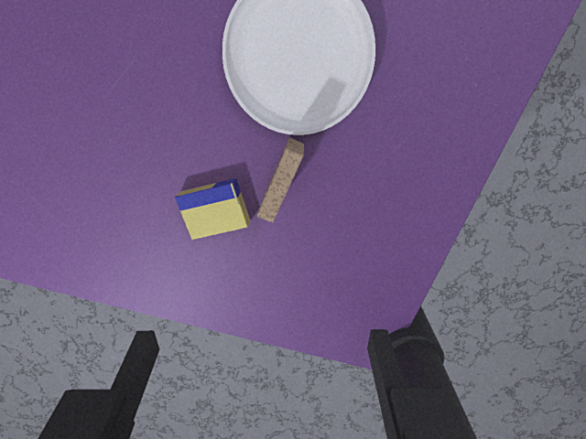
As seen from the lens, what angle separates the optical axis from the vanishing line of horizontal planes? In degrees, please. 67 degrees
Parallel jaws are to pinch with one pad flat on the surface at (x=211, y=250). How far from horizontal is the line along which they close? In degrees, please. 90 degrees
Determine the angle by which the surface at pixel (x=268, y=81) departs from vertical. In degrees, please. 90 degrees
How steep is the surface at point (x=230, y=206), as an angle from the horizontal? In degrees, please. 0 degrees
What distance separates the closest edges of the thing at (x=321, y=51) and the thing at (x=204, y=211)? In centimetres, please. 7.2 centimeters
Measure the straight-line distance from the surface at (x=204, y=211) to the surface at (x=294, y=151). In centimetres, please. 13.9 centimeters
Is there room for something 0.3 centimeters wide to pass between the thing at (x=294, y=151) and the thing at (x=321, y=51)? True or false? True
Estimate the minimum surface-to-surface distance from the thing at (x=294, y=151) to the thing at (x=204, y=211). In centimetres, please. 2.5 centimeters
